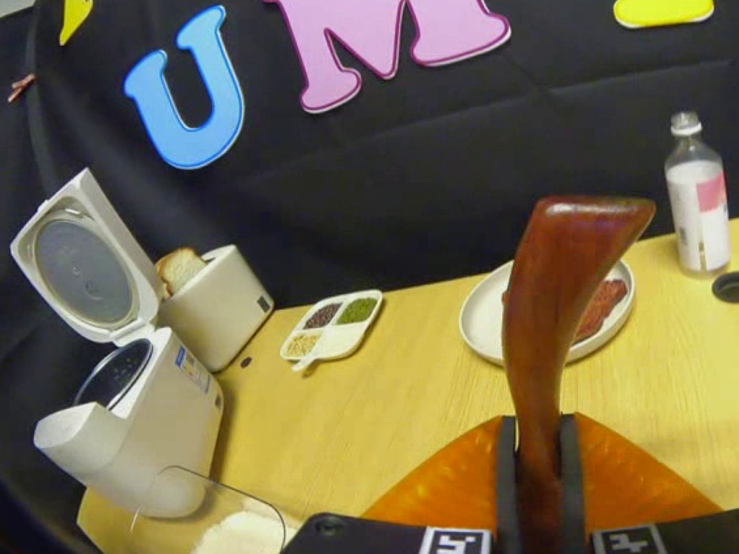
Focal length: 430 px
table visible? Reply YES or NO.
YES
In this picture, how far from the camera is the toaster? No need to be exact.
0.74 metres
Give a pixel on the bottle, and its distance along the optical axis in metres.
(697, 199), 0.28 metres
